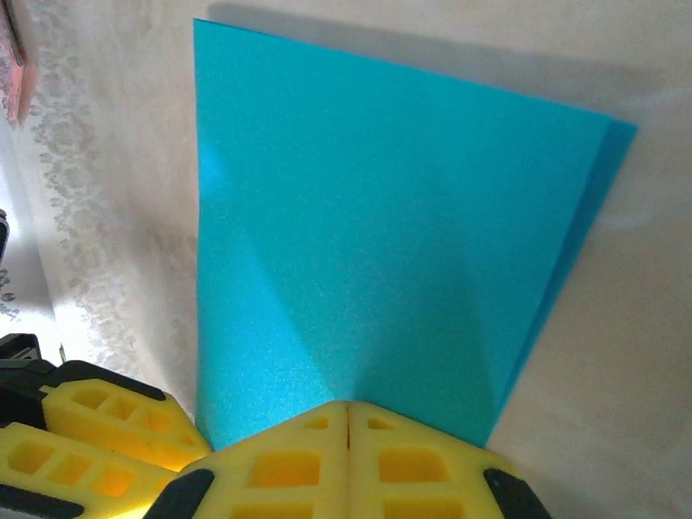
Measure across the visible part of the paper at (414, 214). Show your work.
Physical span ~ 6.1 cm
Opposite edges: (414, 69), (416, 418)
Span in pixels = sqrt((416 - 414)**2 + (418 - 69)**2) = 349 px
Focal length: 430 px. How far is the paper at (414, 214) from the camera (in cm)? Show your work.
Distance = focal length * physical span / span in pixels = 430 * 6.1 / 349 = 7.5 cm
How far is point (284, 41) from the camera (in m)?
0.083
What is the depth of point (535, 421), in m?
0.062
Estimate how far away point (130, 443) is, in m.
0.142
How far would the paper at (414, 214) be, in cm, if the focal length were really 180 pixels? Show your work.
Distance = focal length * physical span / span in pixels = 180 * 6.1 / 349 = 3.1 cm
